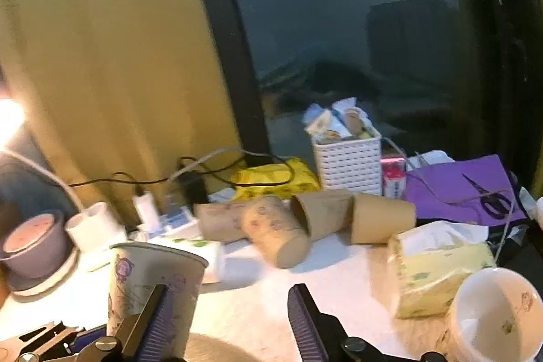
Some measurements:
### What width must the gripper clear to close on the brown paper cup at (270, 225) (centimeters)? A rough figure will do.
I'd say 6 cm.

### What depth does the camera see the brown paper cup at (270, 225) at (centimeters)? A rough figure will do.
The brown paper cup at (270, 225) sits about 35 cm away.

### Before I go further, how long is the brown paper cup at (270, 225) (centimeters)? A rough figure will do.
It comes to about 10 cm.

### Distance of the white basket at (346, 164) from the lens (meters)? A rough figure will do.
That's 0.38 m.

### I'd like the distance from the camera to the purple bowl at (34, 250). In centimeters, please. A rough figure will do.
Looks like 39 cm.

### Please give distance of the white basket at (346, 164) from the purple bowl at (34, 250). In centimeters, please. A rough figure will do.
52 cm or so.

